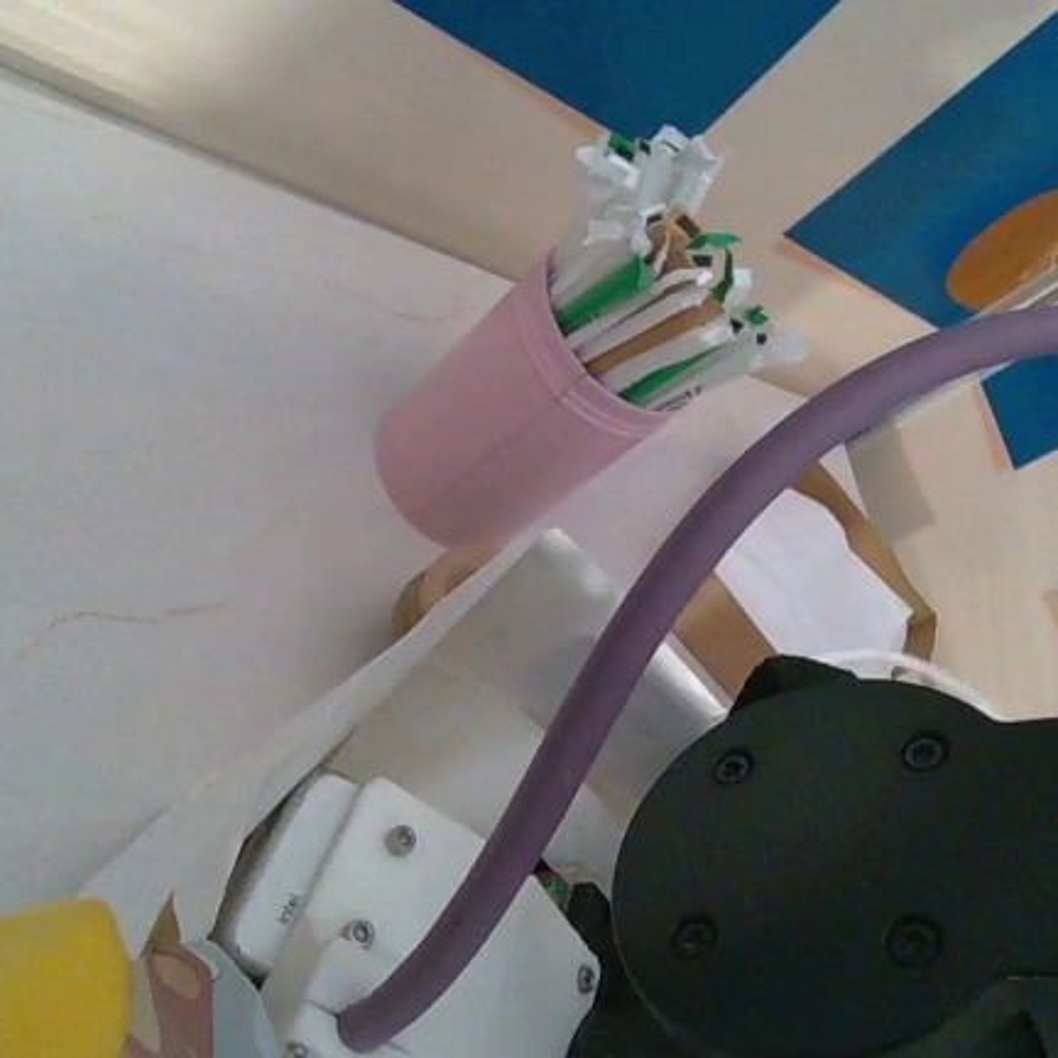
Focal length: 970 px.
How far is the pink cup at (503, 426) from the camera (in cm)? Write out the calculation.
Actual size ≈ 9.6 cm
Edge pixels: (446, 357), (564, 498)
Size in pixels = √((564 - 446)² + (498 - 357)²) = 184 px
Depth = focal length × actual size / size in pixels = 970 × 9.6 / 184 = 50.6 cm
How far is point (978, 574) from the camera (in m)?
0.883
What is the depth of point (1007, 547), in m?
0.864
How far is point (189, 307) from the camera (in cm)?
50.3
